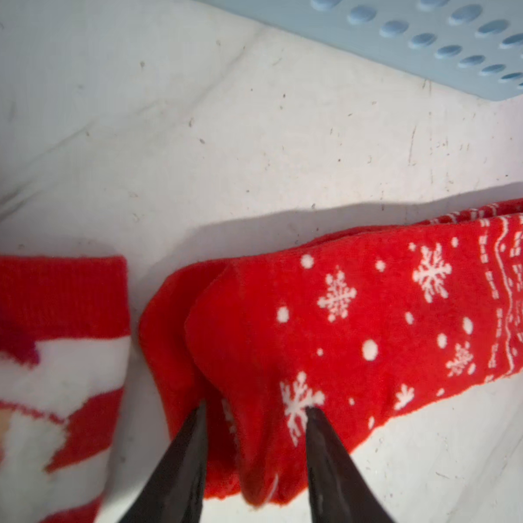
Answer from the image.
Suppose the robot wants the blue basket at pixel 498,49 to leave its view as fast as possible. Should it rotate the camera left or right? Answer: Left.
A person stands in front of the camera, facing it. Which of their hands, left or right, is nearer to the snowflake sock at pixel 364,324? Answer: Left.
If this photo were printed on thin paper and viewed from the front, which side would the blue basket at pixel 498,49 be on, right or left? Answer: Right.
